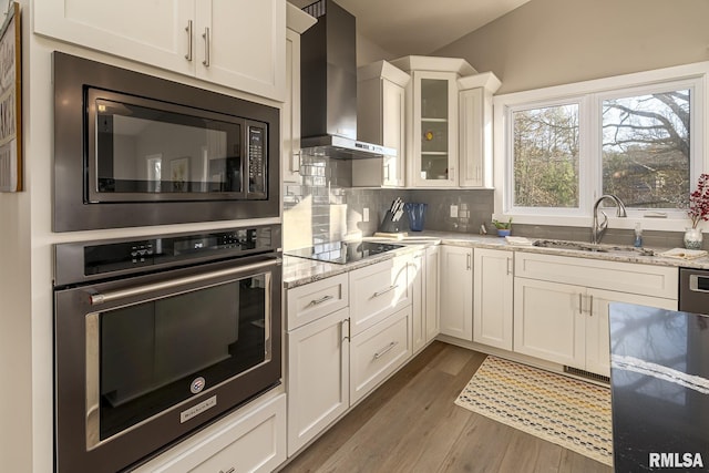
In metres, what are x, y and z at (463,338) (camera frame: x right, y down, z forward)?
(0.87, 0.82, 3.08)

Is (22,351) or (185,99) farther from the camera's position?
(185,99)

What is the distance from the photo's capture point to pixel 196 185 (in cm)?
131

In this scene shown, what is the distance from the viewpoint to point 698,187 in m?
2.58

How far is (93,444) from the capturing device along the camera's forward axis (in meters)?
1.07

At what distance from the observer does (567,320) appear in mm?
2596

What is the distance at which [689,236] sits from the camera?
8.29 ft

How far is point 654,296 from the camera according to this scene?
7.52ft

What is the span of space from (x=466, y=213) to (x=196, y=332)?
2820 mm

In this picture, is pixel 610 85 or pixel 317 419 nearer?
pixel 317 419

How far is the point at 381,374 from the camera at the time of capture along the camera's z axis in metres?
2.40

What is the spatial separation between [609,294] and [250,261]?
88.2 inches

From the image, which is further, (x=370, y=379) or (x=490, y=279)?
(x=490, y=279)

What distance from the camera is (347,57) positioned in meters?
2.55

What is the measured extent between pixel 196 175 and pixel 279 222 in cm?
41

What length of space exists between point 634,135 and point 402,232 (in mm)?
1934

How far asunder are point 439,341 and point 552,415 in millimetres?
1167

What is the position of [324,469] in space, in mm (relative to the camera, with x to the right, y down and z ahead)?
(-142, 1084, 1792)

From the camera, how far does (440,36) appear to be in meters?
3.48

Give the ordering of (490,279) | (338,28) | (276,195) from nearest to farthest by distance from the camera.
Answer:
(276,195)
(338,28)
(490,279)

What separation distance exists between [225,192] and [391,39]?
2705 mm

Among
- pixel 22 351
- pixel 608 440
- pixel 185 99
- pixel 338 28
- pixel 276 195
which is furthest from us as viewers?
pixel 338 28

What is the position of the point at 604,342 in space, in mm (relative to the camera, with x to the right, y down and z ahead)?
(1594, 678, 2453)
